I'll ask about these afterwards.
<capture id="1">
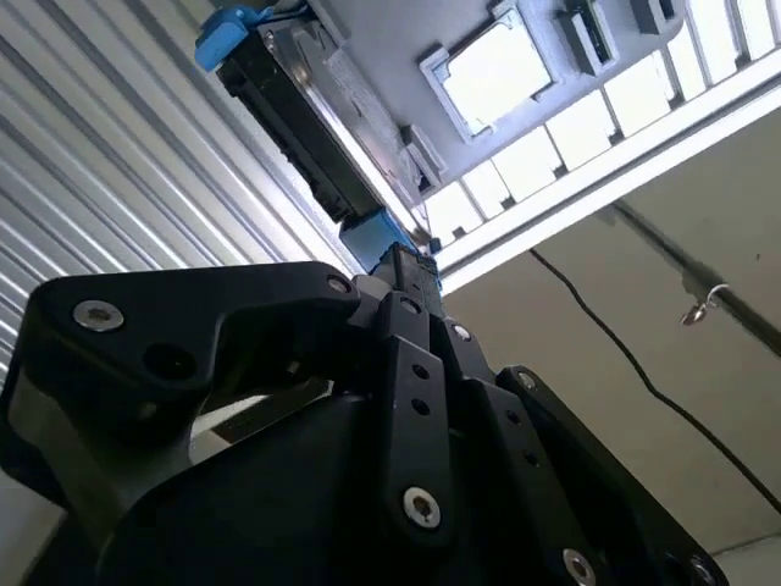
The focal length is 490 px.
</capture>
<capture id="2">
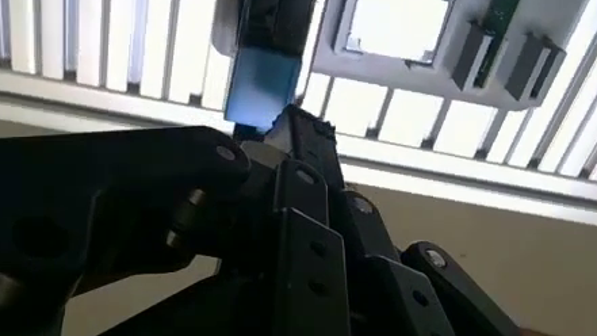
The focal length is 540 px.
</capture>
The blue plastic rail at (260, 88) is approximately 2.0 centimetres in width.
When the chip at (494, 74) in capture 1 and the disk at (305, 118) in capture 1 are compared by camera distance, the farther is the chip.
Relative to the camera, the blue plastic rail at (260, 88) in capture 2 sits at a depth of 16.9 centimetres.
